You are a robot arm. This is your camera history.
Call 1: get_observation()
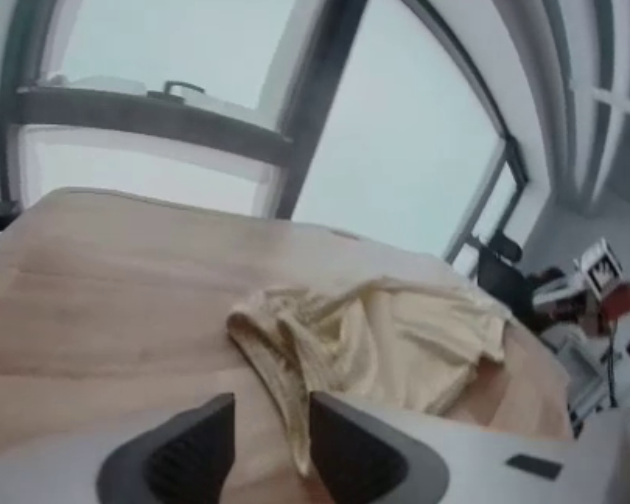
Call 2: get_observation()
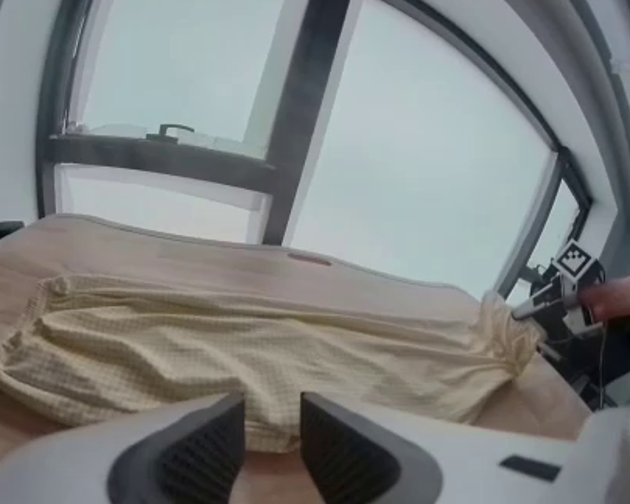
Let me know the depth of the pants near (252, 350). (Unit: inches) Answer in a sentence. The camera is 9.1 in from the pants near (252, 350).
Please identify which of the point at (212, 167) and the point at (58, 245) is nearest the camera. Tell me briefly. Going with the point at (58, 245).
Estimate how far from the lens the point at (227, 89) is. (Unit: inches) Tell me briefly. 27.9 in.
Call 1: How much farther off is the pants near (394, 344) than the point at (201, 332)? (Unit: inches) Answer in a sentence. The pants near (394, 344) sit 2.7 in further back.
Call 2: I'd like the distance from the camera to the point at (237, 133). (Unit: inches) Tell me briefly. Approximately 30.5 in.
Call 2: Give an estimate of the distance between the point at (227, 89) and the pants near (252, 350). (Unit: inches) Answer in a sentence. That's roughly 34.0 in.
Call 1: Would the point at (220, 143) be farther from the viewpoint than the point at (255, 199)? no
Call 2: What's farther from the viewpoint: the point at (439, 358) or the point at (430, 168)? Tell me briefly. Looks like the point at (430, 168).
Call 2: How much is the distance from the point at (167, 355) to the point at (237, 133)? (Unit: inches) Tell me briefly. Around 31.8 in.
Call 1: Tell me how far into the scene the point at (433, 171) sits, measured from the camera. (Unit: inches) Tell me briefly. Maybe 53.7 in.
